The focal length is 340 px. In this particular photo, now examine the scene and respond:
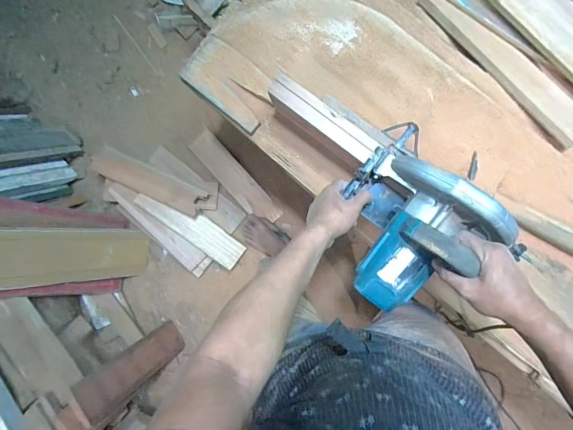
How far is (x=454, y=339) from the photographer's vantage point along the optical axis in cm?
65.0

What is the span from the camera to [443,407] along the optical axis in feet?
1.141

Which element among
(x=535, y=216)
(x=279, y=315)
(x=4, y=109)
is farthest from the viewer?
(x=4, y=109)

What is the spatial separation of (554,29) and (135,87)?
133.3 cm

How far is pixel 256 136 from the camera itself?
2.398ft

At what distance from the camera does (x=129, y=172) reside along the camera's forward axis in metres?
1.352

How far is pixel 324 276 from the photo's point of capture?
4.326ft

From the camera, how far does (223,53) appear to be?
2.341ft

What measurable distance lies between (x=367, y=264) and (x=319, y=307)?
0.818 meters

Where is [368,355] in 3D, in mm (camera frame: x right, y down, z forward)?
(102, 175, 423)

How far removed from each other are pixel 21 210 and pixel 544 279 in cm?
144.9

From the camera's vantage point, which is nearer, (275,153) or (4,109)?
(275,153)

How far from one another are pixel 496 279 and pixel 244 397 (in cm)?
32.0

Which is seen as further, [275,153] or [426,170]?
[275,153]

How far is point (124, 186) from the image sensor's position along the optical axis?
1.330 meters

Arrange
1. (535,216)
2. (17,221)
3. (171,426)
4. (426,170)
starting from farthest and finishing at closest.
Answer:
1. (17,221)
2. (535,216)
3. (426,170)
4. (171,426)

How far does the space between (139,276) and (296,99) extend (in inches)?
43.80

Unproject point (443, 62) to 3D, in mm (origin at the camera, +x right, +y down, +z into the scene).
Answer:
(327, -317, 705)

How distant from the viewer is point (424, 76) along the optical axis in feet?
2.291

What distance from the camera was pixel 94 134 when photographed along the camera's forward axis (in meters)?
1.378

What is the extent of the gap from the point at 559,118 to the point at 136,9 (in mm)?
1423

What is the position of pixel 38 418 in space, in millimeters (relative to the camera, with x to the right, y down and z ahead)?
(-761, 624, 1039)

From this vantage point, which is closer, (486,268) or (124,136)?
(486,268)
